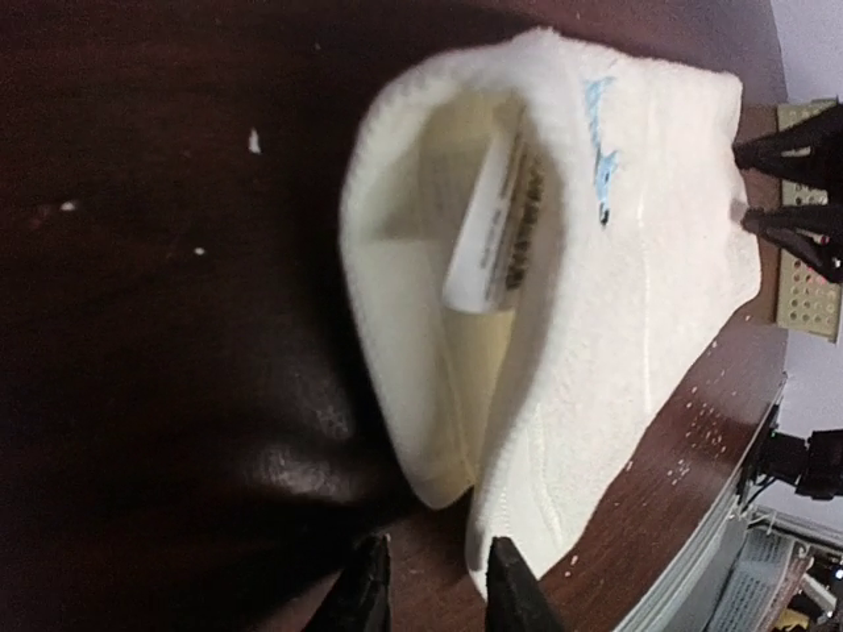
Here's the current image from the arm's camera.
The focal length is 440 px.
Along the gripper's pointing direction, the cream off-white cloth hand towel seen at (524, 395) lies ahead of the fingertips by 0.7 centimeters.
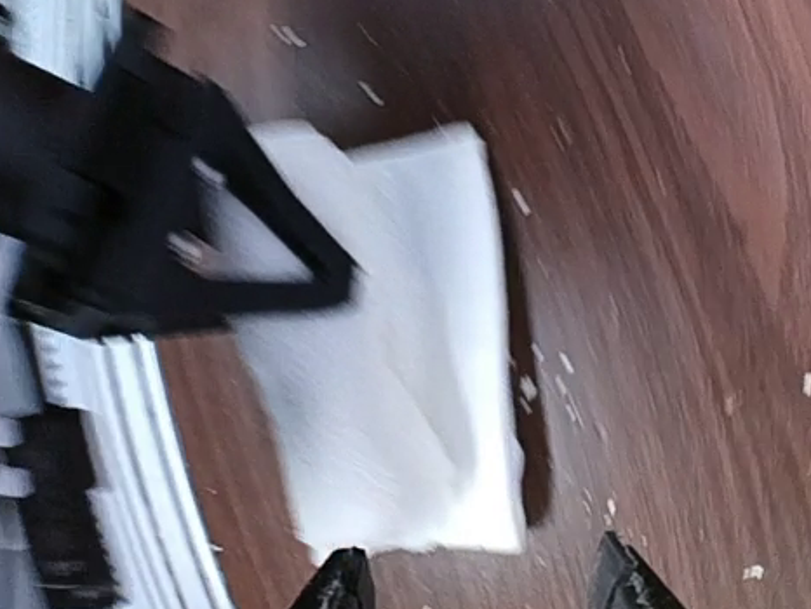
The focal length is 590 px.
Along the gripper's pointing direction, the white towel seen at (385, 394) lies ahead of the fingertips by 8.3 centimeters.
